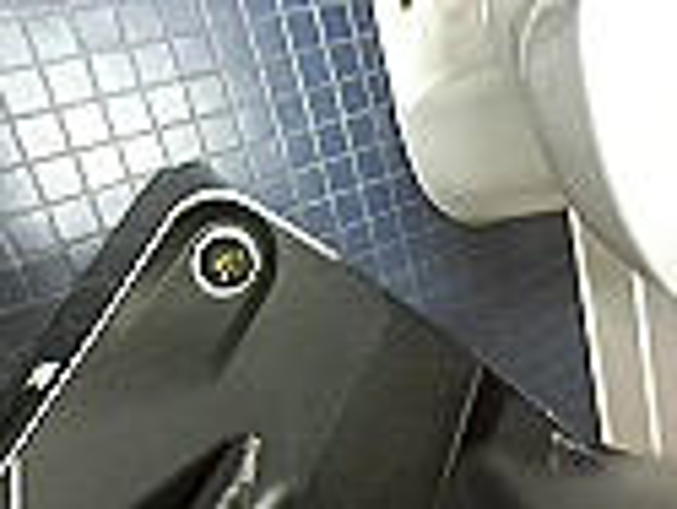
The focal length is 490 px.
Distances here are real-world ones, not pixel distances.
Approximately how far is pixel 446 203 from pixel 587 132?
356mm

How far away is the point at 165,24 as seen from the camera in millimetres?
607

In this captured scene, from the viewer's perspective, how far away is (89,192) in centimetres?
59.0

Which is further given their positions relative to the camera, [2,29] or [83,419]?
[2,29]

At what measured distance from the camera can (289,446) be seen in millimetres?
433

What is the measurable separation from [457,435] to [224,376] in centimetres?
31.0

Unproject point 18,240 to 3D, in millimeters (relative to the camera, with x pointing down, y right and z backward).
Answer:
(-16, -385, -568)

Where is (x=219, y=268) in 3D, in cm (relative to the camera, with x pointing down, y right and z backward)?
(1.1, -9.5, -38.3)

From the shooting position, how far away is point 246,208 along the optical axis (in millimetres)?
404

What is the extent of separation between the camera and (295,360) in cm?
43.6

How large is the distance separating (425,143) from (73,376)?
556 mm

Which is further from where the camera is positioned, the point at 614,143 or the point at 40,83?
the point at 40,83

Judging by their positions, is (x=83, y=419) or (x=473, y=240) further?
(x=473, y=240)

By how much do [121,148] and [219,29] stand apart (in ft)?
0.658

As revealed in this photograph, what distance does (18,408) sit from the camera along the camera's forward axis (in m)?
0.365

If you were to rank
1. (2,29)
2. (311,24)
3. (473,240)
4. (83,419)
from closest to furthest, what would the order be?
1. (83,419)
2. (2,29)
3. (311,24)
4. (473,240)

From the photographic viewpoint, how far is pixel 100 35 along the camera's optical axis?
58.0cm

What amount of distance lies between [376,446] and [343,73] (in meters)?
0.506

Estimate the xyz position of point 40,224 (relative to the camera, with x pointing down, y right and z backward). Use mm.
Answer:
(-36, -361, -574)

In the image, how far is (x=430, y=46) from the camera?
0.726 m

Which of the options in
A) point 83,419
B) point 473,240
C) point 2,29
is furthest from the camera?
point 473,240

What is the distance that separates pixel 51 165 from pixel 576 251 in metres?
0.899

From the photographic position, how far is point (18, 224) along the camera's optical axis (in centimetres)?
56.6
